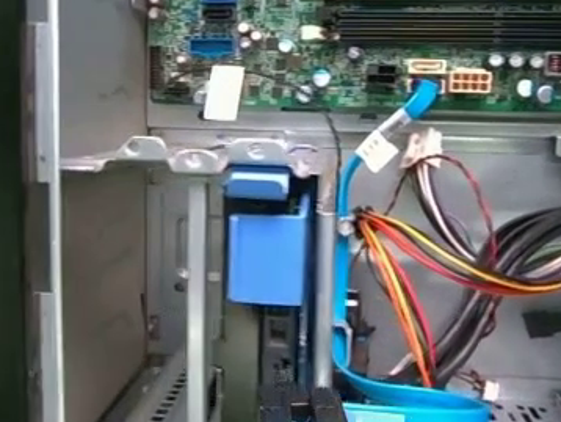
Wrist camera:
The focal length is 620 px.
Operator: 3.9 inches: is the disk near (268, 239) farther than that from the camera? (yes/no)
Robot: Yes.
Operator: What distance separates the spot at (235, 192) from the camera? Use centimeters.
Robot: 17.4 centimeters.
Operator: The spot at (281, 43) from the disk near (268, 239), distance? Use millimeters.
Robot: 152 millimeters.
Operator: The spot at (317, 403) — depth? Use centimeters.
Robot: 15.0 centimeters.
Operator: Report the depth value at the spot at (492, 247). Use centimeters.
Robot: 28.3 centimeters.
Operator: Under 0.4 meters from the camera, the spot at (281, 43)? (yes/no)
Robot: Yes.
